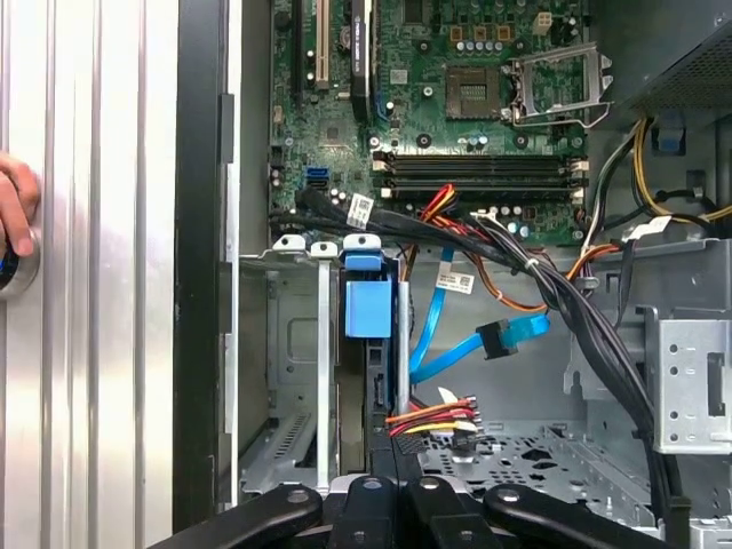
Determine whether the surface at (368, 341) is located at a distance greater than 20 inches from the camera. Nope
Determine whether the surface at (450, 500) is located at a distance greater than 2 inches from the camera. Yep
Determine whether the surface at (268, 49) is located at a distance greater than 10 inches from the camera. Yep
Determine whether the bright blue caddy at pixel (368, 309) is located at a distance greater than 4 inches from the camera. Yep
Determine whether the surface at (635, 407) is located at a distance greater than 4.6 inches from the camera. Yep
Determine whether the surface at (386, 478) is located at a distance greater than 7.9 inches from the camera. Nope
